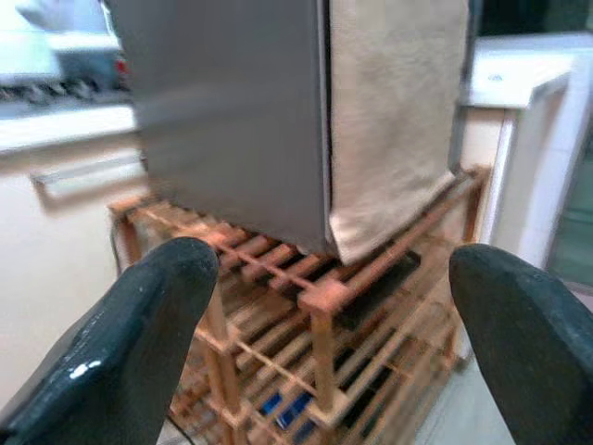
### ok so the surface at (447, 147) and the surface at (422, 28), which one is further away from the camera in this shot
the surface at (447, 147)

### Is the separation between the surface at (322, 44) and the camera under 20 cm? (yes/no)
No

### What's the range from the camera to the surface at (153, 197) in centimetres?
Maybe 72.1 cm.

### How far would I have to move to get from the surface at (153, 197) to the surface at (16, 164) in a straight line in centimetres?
roughly 21.7 cm

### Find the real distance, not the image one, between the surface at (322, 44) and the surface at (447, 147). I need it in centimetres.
30.8 cm

